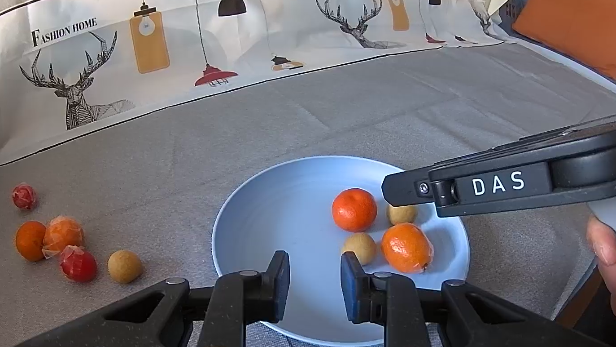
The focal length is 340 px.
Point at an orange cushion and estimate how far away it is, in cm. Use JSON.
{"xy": [571, 15], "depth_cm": 94.0}
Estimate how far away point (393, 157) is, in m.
0.381
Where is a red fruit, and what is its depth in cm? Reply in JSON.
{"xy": [77, 263], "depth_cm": 21.2}
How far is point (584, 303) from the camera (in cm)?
21.3
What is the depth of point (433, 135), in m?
0.423
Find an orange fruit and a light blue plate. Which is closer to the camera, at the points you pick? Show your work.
Orange fruit: at (354, 210), depth ≈ 26.9 cm
Light blue plate: at (281, 208), depth ≈ 29.9 cm
Depths: 26.9 < 29.9
Closer: orange fruit
